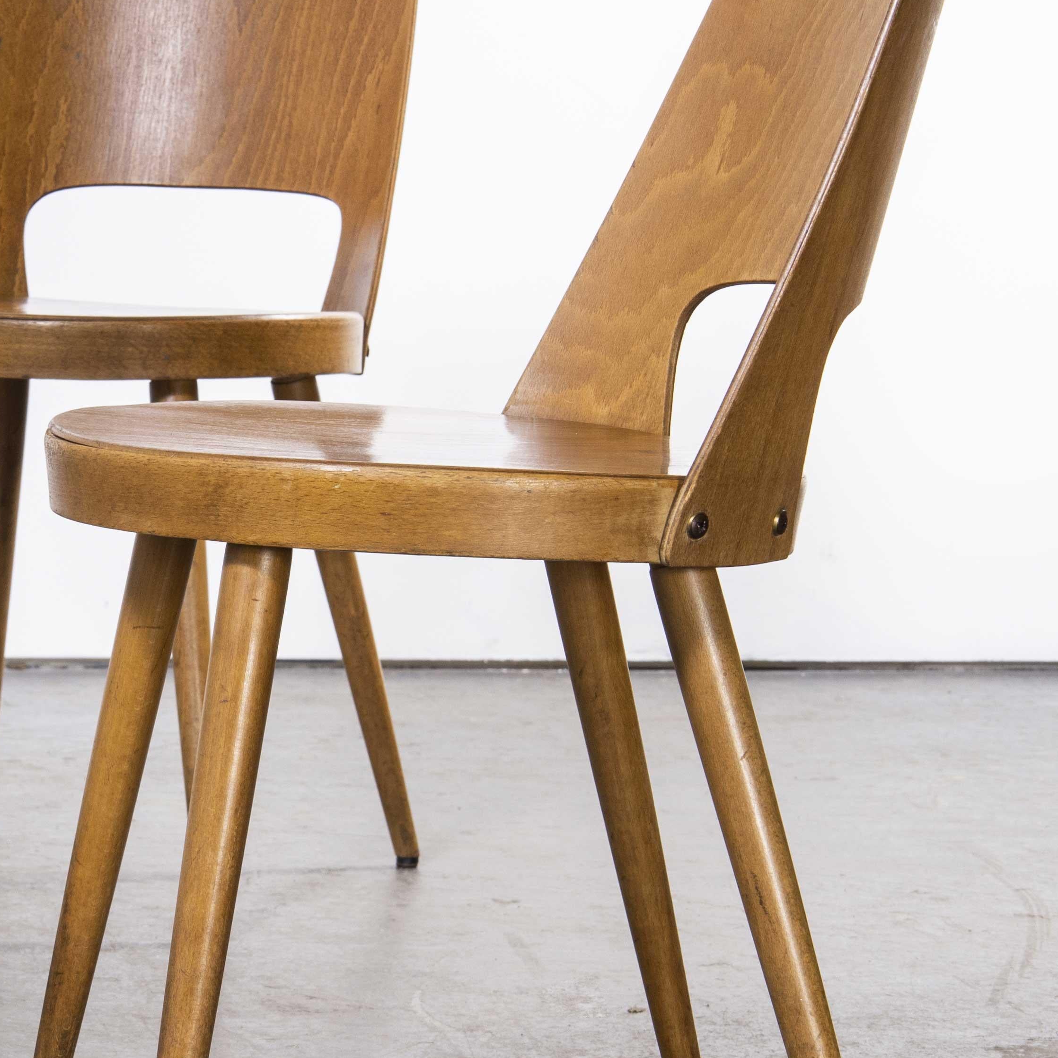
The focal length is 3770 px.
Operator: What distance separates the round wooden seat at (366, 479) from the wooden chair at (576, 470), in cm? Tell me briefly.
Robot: That's roughly 11 centimetres.
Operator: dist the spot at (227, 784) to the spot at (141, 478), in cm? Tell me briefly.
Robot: Around 17 centimetres.
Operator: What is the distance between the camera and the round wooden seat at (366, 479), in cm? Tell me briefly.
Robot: I'd estimate 188 centimetres.
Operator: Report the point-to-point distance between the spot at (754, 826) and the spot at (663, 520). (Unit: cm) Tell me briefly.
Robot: 19 centimetres or so.
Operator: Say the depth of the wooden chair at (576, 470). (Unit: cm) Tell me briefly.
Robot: Roughly 189 centimetres.
